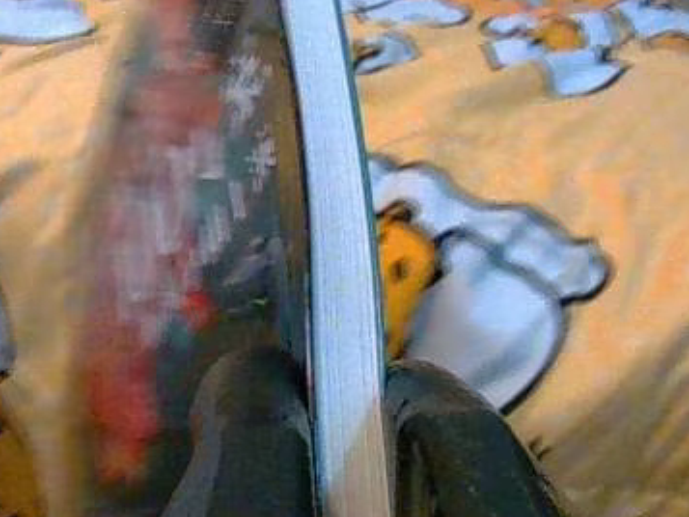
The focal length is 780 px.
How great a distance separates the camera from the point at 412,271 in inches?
16.24

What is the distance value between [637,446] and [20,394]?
0.329 m

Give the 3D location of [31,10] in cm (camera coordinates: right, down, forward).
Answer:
(-21.5, -17.0, 52.7)

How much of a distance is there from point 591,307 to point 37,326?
293 millimetres

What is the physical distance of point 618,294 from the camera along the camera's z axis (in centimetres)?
43.9

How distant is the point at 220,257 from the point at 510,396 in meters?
0.303

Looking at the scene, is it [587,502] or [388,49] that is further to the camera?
[388,49]

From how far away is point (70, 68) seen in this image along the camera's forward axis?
0.476 meters

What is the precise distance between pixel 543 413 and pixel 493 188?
0.137 m

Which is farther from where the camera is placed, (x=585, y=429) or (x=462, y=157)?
(x=462, y=157)

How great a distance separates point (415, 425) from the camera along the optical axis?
76 mm

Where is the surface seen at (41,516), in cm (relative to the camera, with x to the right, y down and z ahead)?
(-16.9, 14.4, 41.0)

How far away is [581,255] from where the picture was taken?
451mm

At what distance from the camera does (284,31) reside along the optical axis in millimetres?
108

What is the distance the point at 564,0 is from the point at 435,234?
0.587 meters

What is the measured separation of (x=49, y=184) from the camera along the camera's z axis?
39.5 cm

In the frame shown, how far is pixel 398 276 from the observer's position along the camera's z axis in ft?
1.344

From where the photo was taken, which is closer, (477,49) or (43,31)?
(43,31)

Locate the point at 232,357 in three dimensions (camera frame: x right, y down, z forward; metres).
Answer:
(-0.014, 0.012, 0.093)

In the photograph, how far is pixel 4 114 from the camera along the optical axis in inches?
16.58

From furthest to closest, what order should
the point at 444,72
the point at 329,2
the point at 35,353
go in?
1. the point at 444,72
2. the point at 35,353
3. the point at 329,2

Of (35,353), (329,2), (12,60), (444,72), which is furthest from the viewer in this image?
(444,72)

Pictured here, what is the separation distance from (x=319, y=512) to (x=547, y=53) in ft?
2.172
